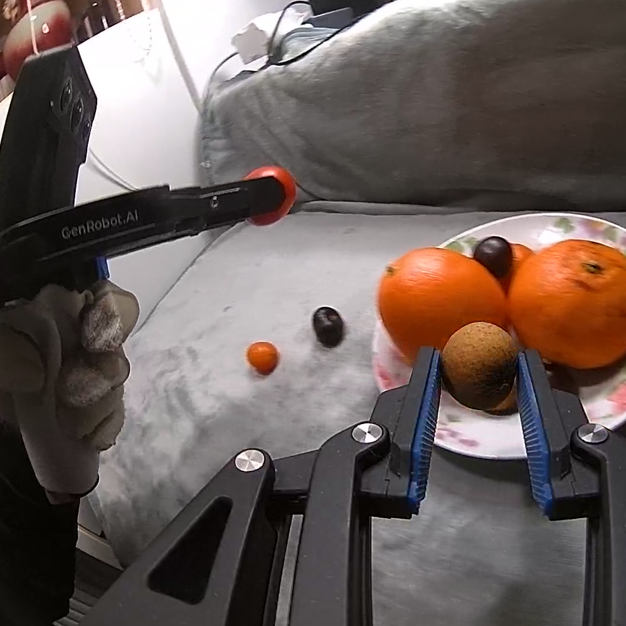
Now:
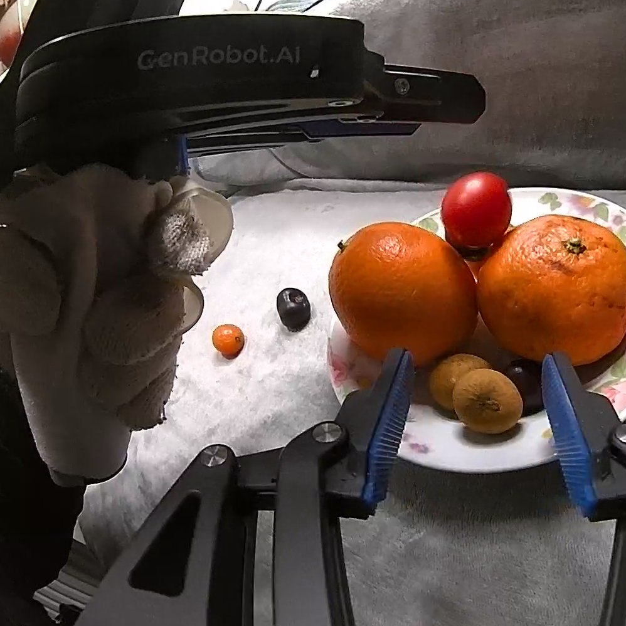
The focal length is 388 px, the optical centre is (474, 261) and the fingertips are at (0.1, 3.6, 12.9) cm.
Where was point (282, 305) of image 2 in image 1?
[318, 323]
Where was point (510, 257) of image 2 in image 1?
[540, 278]
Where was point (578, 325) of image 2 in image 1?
[598, 333]
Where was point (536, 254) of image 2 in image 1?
[562, 275]
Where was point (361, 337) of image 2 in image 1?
[411, 349]
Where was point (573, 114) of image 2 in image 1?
[580, 144]
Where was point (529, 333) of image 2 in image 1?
[556, 341]
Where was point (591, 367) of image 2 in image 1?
[609, 368]
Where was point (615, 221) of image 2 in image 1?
[622, 242]
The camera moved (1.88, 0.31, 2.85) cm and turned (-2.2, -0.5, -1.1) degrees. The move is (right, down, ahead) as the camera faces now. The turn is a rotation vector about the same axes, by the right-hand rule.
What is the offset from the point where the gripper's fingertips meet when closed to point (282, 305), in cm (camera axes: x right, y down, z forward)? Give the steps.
Same point in image 1: (318, 323)
Lens distortion: too large to triangulate
Depth ≈ 24.2 cm
Right of the camera ≈ -13.2 cm
Down from the camera ≈ 3.0 cm
From the fingertips = (right, down, depth) - fingertips = (-13.2, 3.0, 24.2) - (0.1, 3.6, 12.9) = (-13.3, -0.6, 11.3) cm
Between the fingers? no
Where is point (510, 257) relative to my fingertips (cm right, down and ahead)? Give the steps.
Same point in image 1: (540, 278)
Lens distortion: small
Corrected for the turn = (540, 278) rotated by (2.2, 0.5, 1.1) degrees = (543, 264)
Shift in x = 543 - 510 = 33 px
Pixels from centre = 543 - 474 = 69 px
Depth = (focal length · move right - pixels from centre · move ahead) / shift = (388 · 1.88 - 69 · 2.85) / 33 = (729.44 - 196.65) / 33 = 532.79 / 33 = 16.1 cm
Right of the camera = (x - centre x) · depth / focal length = (510 - 474) · 16.1 / 388 = 1.5 cm
Down from the camera = (y - centre y) · depth / focal length = (257 - 261) · 16.1 / 388 = -0.2 cm
From the fingertips = (right, down, depth) - fingertips = (1.5, -0.2, 16.1) - (0.1, 3.6, 12.9) = (1.4, -3.8, 3.2) cm
Between the fingers? no
